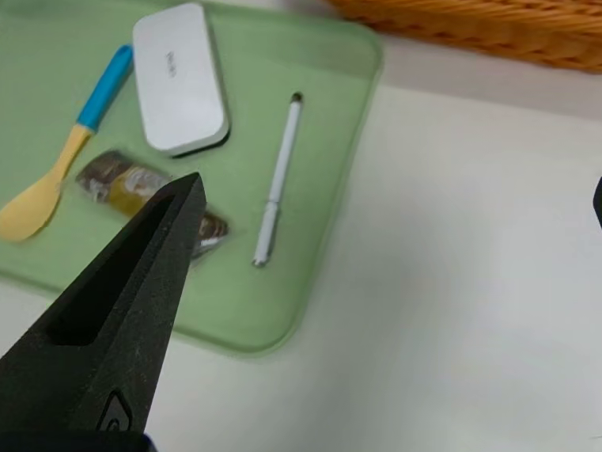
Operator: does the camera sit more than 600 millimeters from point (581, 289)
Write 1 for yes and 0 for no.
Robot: 0
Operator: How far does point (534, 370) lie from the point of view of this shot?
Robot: roughly 30.2 centimeters
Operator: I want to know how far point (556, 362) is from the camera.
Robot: roughly 30.0 centimeters
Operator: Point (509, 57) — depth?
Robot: roughly 36.9 centimeters
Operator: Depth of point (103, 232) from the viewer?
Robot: roughly 40.1 centimeters
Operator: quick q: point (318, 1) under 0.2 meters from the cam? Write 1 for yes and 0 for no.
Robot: 0
